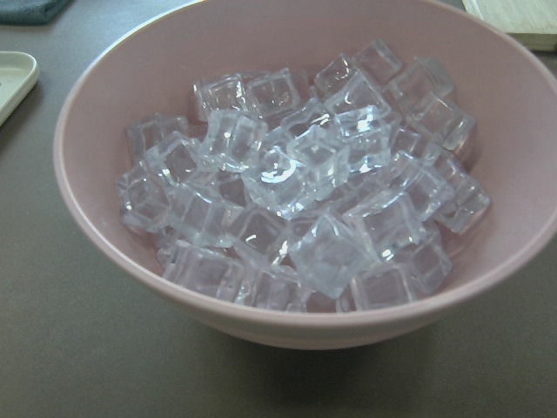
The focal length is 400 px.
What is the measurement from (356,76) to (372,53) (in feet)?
0.067

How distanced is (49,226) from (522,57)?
0.270 m

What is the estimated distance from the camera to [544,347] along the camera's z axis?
0.195m

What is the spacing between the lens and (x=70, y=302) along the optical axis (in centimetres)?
21.6

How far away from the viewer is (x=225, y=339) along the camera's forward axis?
0.201 meters

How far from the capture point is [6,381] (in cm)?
19.1

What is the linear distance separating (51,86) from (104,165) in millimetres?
205

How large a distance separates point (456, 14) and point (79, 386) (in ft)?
0.846

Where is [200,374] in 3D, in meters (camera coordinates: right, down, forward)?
(-0.037, 0.077, 0.191)

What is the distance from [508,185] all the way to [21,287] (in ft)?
0.827

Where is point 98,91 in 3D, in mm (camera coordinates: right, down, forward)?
(-86, -57, 192)

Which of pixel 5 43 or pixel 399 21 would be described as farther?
pixel 5 43

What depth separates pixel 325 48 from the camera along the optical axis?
0.247 meters

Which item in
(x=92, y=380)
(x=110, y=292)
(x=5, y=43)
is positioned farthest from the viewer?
(x=5, y=43)

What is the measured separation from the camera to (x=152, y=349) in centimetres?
19.9

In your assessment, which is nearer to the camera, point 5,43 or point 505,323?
point 505,323

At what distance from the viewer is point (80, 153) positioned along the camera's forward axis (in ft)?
0.564

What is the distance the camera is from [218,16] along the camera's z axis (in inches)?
9.11

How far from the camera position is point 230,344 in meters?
0.199

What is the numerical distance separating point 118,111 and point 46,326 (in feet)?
0.383

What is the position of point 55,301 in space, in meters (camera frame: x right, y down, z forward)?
(-0.120, 0.048, 0.216)

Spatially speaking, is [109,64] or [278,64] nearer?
[109,64]

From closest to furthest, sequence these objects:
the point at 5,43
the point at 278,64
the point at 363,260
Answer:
the point at 363,260, the point at 278,64, the point at 5,43
